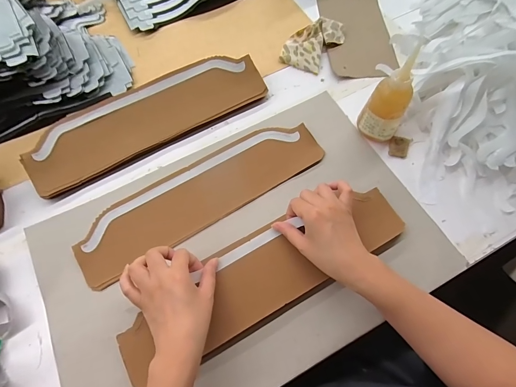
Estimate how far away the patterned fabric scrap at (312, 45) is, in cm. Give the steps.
Endpoints: (333, 19), (294, 67)
Physical size ≈ 12.0 cm
Size in pixels = √((333 - 294)² + (67 - 19)²) = 62 px
Focal length ≈ 290 px
Depth = focal length × physical size / size in pixels = 290 × 12.0 / 62 = 56.1 cm
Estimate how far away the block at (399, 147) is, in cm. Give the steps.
Endpoints: (388, 144), (408, 148)
Physical size ≈ 3.5 cm
Size in pixels = √((408 - 388)² + (148 - 144)²) = 20 px
Depth = focal length × physical size / size in pixels = 290 × 3.5 / 20 = 50.8 cm
